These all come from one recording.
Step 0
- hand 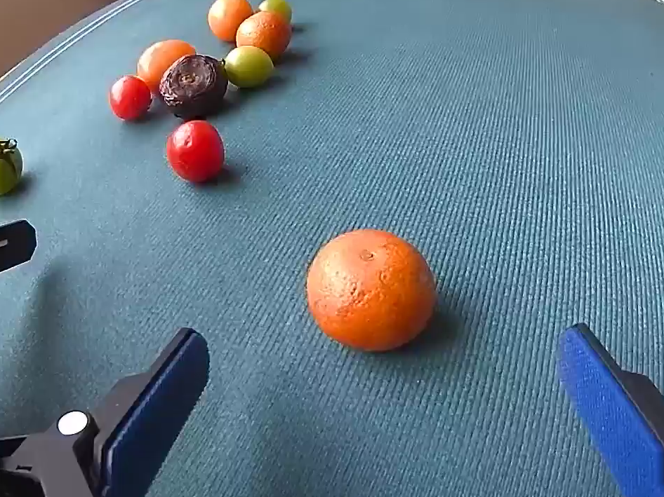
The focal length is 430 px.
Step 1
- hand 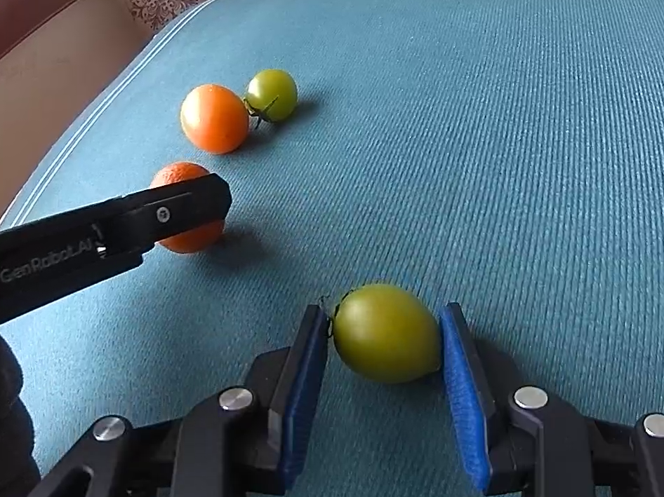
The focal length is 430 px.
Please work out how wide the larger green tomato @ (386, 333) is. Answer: 1.1 in
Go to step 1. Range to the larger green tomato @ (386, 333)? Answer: 4.2 in
